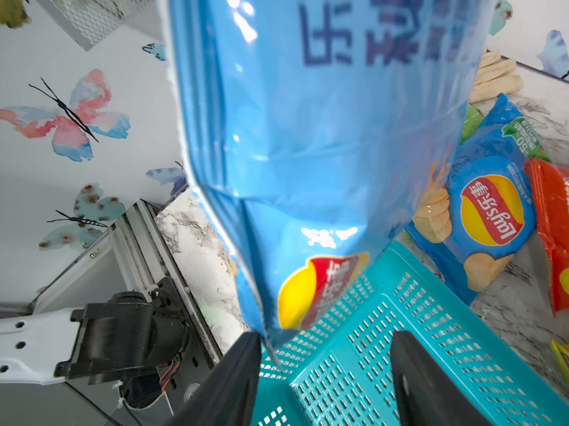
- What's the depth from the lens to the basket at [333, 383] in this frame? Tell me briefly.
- 12.3 in, roughly.
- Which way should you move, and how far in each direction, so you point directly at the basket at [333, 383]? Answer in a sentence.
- Shift it 0.6 in to the right and 9.5 in down.
